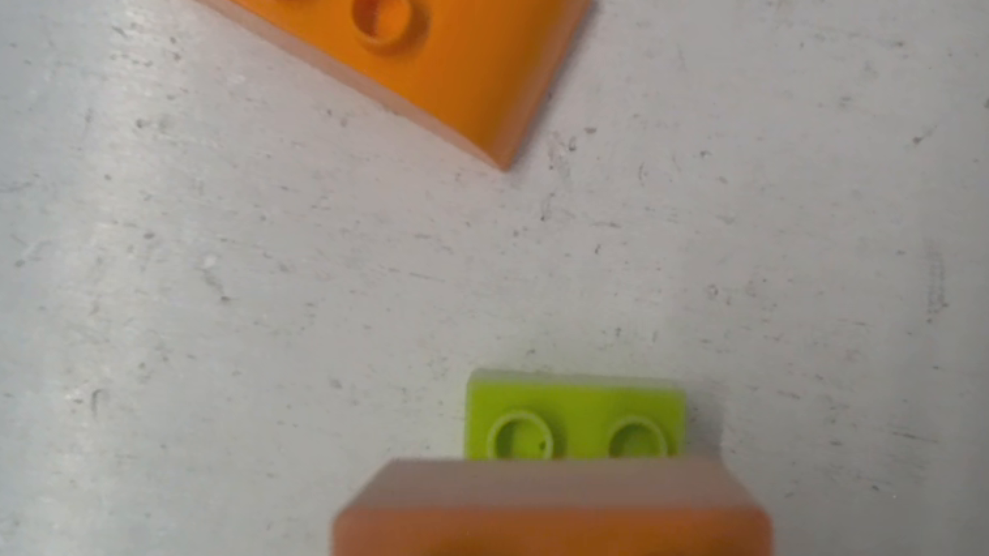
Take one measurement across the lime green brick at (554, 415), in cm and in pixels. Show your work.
Real size ≈ 3.3 cm
Edge pixels: (465, 415), (686, 415)
Apparent size = 686 − 465 = 221 px
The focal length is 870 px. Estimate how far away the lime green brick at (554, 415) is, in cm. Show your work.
Distance = focal length × real size / apparent size = 870 × 3.3 / 221 = 13.0 cm
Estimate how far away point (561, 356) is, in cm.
14.4
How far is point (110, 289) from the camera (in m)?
0.141
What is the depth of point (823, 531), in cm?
14.4
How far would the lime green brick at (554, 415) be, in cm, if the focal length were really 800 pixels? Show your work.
Distance = focal length × real size / apparent size = 800 × 3.3 / 221 = 11.9 cm
